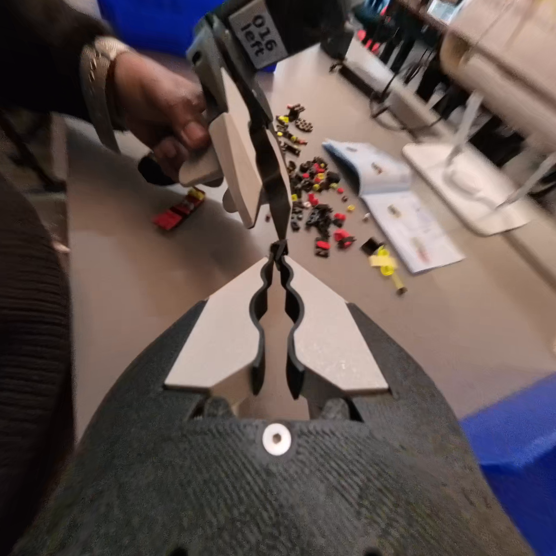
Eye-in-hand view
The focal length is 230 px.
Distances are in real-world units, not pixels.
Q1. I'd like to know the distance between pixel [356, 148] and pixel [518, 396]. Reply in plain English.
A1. Taking depth into account, pixel [356, 148] and pixel [518, 396] are 0.383 m apart.

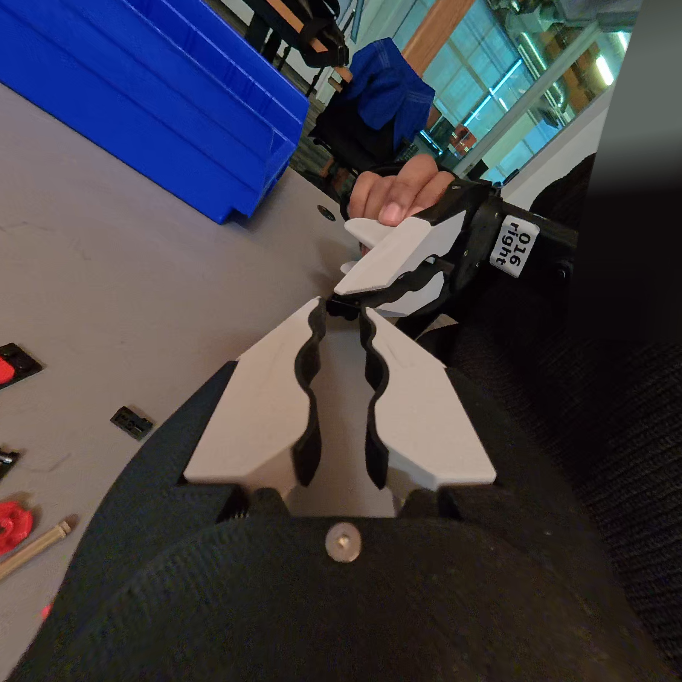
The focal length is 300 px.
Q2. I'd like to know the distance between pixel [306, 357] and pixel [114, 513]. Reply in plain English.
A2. Taking depth into account, pixel [306, 357] and pixel [114, 513] are 0.059 m apart.

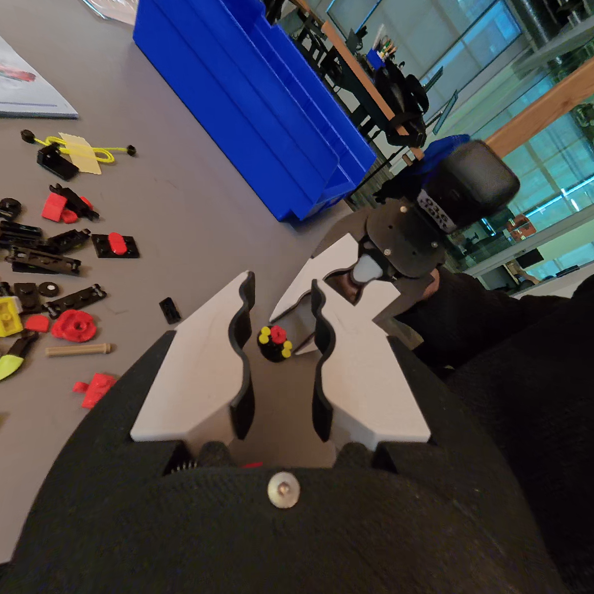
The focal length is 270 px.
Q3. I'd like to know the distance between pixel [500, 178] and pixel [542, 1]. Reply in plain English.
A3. Taking depth into account, pixel [500, 178] and pixel [542, 1] are 6.263 m apart.

